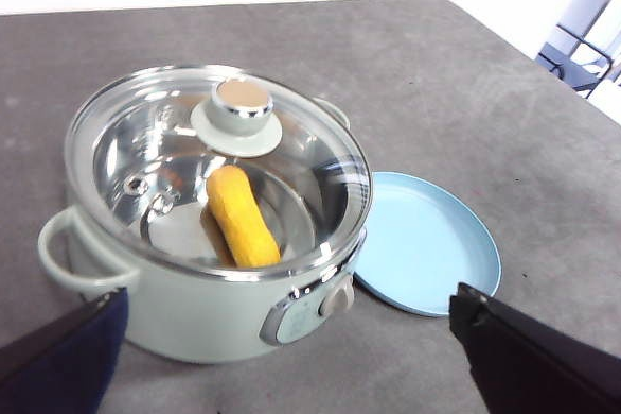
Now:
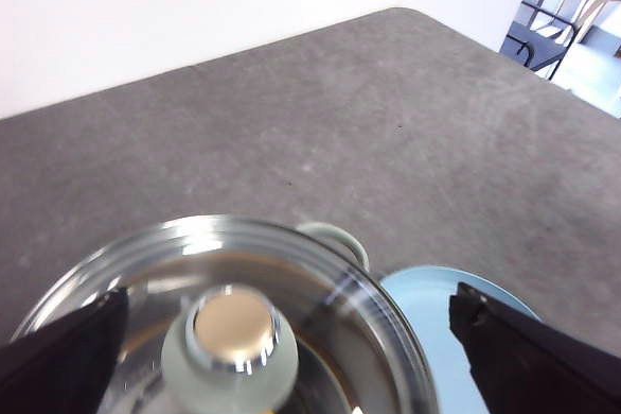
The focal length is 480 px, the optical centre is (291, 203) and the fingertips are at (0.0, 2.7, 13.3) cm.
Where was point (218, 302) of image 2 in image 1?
[236, 84]
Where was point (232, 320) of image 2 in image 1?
[243, 95]
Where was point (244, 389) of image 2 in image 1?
[240, 139]
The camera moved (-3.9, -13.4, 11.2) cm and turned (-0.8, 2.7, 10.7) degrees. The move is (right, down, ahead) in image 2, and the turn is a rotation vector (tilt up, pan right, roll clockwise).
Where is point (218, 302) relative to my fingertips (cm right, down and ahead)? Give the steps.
Match in image 1: (236, 84)
Lens distortion: small
Without the rotation = (236, 84) rotated by (0.8, -2.7, -10.7) degrees = (191, 91)
Parallax in y = 91 - 302 = -211 px
Pixels from centre = 91 - 203 = -112 px
Depth = (focal length * move down - pixels from centre * move ahead) / parallax = (480 * (-13.4) - (-112) * 11.2) / (-211) = (-6432 - (-1254.4)) / (-211) = -5177.6 / (-211) = 24.5 cm
Right of the camera = (x - centre x) * depth / focal length = (218 - 291) * 24.5 / 480 = -3.7 cm
Down from the camera = (y - centre y) * depth / focal length = (302 - 203) * 24.5 / 480 = 5.1 cm
Offset = (right, down, depth) - fingertips = (-3.7, 5.1, 24.5) - (0.0, 2.7, 13.3) = (-3.7, 2.4, 11.2) cm
Between the fingers? no
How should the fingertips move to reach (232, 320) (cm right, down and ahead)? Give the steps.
Match in image 1: (243, 95)
Lens distortion: small
Without the rotation = (243, 95) rotated by (0.8, -2.7, -10.7) degrees = (200, 100)
Parallax in y = 100 - 320 = -220 px
Pixels from centre = 100 - 203 = -103 px
Depth = (focal length * move down - pixels from centre * move ahead) / parallax = (480 * (-13.4) - (-103) * 11.2) / (-220) = (-6432 - (-1153.6)) / (-220) = -5278.4 / (-220) = 24.0 cm
Right of the camera = (x - centre x) * depth / focal length = (232 - 291) * 24.0 / 480 = -3.0 cm
Down from the camera = (y - centre y) * depth / focal length = (320 - 203) * 24.0 / 480 = 5.8 cm
Offset = (right, down, depth) - fingertips = (-3.0, 5.8, 24.0) - (0.0, 2.7, 13.3) = (-3.0, 3.1, 10.7) cm
Between the fingers? no
